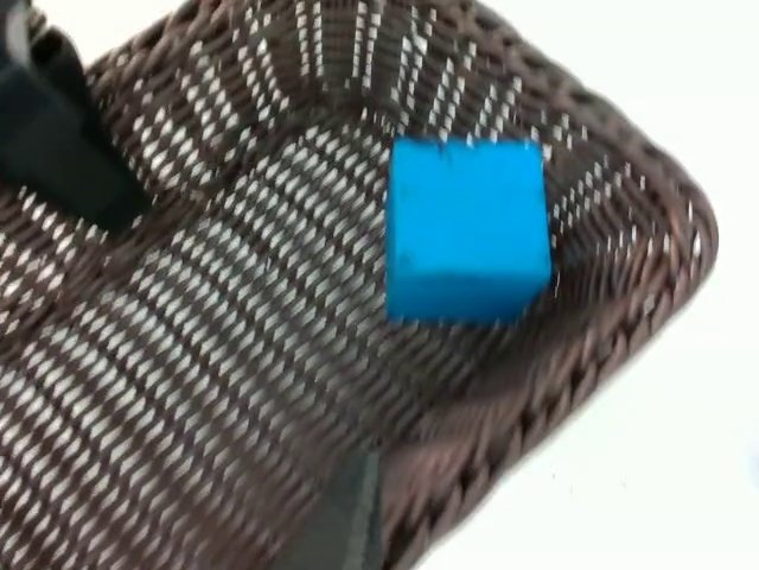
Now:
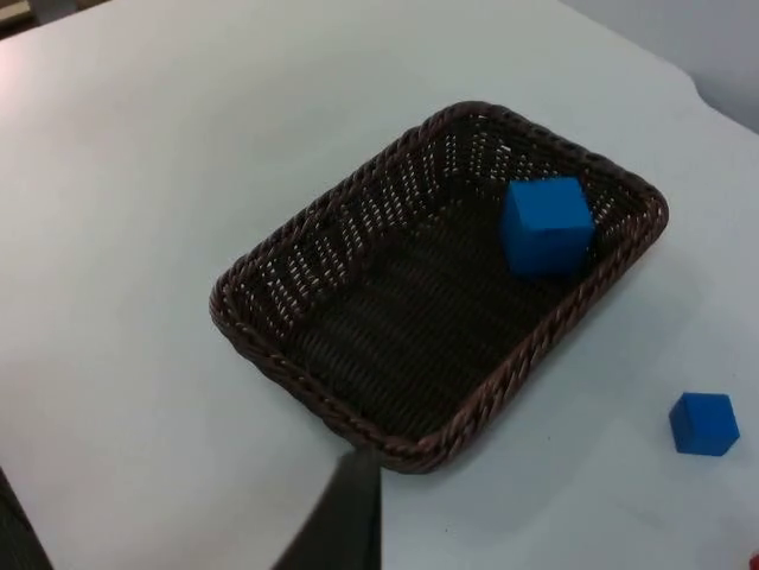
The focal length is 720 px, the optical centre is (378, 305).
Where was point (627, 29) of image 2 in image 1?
out of view
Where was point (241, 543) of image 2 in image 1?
out of view
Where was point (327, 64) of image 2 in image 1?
out of view
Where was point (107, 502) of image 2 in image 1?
out of view
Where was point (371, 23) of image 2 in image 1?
out of view
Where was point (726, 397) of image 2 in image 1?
out of view
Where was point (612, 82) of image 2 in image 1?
out of view
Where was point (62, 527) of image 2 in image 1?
out of view
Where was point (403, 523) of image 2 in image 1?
out of view
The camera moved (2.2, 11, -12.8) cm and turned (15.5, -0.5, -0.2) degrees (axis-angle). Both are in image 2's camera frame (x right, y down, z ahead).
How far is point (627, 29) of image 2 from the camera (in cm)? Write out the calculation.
Same point in image 1: out of view, so can't triangulate
Depth ≈ 75.9 cm
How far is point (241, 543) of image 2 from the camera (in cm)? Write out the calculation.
Same point in image 1: out of view, so can't triangulate
Depth ≈ 42.7 cm
